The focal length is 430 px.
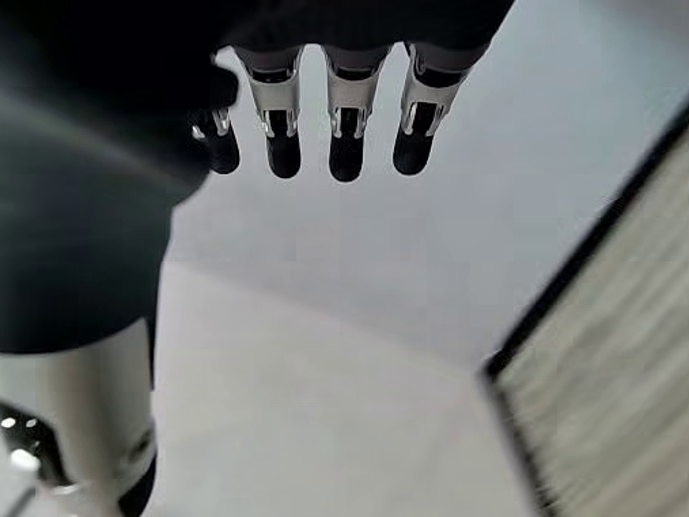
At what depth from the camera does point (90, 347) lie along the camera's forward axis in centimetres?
12.9

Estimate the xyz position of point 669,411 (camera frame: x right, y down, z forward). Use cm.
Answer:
(60.4, 28.6, 84.2)

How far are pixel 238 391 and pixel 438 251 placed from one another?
0.638 m

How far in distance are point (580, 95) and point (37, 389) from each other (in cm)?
114.7

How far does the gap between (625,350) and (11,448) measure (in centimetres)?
112.3

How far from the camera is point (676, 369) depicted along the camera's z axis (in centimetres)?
86.1

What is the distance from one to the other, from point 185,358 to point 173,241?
0.426 metres

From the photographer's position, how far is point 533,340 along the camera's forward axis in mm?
1259

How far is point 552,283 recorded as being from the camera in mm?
1214

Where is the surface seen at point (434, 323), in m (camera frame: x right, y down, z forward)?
(0.262, 0.191, 1.286)

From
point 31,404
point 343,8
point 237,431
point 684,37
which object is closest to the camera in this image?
point 343,8

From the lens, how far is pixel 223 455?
766 mm

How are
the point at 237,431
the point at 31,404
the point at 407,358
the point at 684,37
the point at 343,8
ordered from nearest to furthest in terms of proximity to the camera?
the point at 343,8
the point at 31,404
the point at 237,431
the point at 684,37
the point at 407,358

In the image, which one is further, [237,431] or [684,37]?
[684,37]

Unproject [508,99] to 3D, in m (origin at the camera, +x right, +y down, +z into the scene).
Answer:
(0.373, -0.362, 1.013)

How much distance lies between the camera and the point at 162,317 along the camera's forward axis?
100.2 cm

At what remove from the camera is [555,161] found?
107.3cm

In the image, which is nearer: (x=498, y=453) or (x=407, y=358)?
(x=498, y=453)

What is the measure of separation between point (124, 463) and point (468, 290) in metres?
1.158

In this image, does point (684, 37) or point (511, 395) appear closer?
point (684, 37)

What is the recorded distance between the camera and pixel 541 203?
3.668 feet

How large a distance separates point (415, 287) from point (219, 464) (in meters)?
0.707

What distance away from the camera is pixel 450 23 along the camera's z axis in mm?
117
